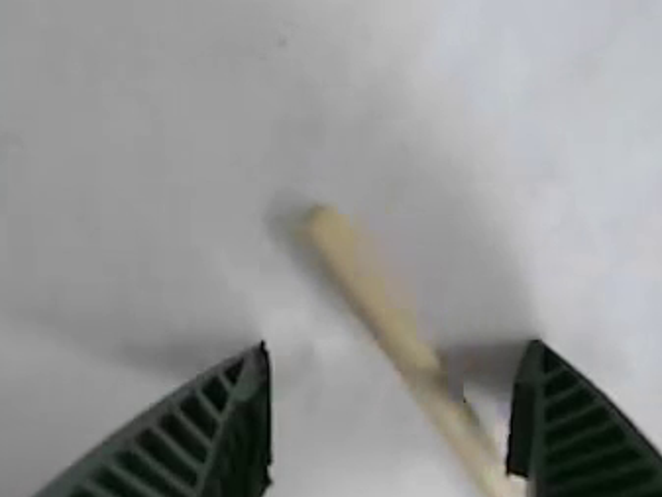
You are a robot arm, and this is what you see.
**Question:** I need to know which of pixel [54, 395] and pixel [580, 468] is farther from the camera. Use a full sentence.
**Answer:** Depth comparison of pixel [54, 395] and pixel [580, 468]: the farther is pixel [54, 395].

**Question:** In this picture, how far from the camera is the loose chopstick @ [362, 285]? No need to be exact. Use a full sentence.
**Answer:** The loose chopstick @ [362, 285] sits 133 mm from the camera.

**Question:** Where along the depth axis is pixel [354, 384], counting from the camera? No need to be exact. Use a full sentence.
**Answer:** Pixel [354, 384] lies at roughly 143 mm from the camera.

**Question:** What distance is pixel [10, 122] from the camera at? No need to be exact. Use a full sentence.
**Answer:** The camera sees pixel [10, 122] at a depth of 124 mm.

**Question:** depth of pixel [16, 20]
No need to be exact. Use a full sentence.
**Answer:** In camera coordinates, pixel [16, 20] has a depth of 118 mm.

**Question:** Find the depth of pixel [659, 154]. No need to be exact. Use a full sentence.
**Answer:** Pixel [659, 154] appears at a camera distance of 127 mm.

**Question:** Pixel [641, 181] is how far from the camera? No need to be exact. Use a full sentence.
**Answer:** From the viewpoint of this photo, pixel [641, 181] is 128 mm away.

